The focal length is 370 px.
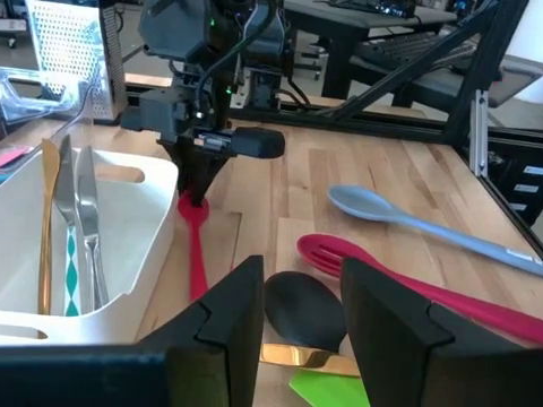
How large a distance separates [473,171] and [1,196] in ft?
2.10

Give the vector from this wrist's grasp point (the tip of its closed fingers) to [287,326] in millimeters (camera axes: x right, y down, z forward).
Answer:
(4, 81, 192)

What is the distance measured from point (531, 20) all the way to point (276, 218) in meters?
4.23

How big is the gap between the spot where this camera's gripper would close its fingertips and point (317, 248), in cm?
27.7

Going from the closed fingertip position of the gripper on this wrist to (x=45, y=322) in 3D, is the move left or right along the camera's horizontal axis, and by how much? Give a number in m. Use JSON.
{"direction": "left", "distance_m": 0.141}

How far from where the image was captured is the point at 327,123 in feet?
2.20

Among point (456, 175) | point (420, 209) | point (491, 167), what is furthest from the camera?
point (491, 167)

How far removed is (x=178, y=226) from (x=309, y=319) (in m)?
0.19

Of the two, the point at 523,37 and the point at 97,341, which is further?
the point at 523,37

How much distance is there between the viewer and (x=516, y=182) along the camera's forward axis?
71.2 cm

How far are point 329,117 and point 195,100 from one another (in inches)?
14.98

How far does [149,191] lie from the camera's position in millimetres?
379

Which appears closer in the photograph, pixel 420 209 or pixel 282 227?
pixel 282 227

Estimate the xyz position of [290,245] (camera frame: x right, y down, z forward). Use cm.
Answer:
(2.1, 4.7, 40.6)

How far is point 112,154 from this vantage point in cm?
36.7

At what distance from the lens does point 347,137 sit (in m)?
0.66

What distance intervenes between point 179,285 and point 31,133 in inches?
15.14

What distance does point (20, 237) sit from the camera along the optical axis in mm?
325

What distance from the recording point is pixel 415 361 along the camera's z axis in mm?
63

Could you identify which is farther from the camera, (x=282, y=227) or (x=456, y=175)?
(x=456, y=175)

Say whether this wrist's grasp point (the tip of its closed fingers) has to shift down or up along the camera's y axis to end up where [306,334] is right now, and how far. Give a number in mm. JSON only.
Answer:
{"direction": "down", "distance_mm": 84}

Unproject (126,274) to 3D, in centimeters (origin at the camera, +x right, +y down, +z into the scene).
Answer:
(-13.6, 6.6, 34.1)

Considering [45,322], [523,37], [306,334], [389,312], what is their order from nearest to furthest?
[389,312], [45,322], [306,334], [523,37]

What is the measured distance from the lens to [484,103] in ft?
2.04

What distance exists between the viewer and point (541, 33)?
3.44m

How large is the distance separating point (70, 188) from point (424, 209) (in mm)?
426

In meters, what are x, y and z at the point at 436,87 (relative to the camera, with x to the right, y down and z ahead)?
(0.358, -0.253, 0.797)
